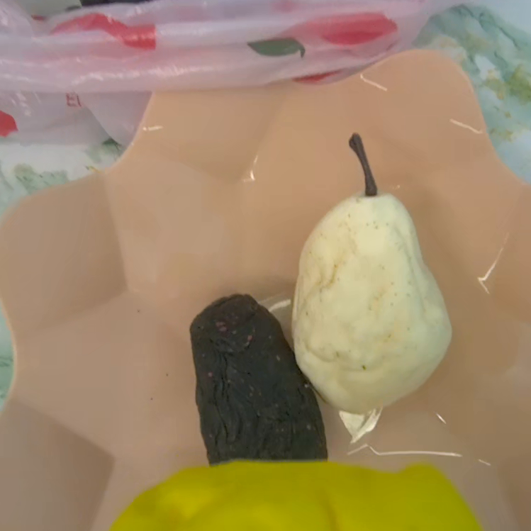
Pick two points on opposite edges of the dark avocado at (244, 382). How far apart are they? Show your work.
Actual size ≈ 4.1 cm
Edge pixels: (195, 389), (302, 374)
Size in pixels = √((302 − 195)² + (389 − 374)²) = 108 px
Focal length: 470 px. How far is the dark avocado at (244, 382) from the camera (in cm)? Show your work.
Distance from the camera = focal length × actual size / size in pixels = 470 × 4.1 / 108 = 17.8 cm
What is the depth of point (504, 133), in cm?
25.6
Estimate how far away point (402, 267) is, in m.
0.163
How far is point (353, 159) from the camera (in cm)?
21.5
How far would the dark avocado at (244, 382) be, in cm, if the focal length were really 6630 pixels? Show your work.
Distance from the camera = focal length × actual size / size in pixels = 6630 × 4.1 / 108 = 251.7 cm
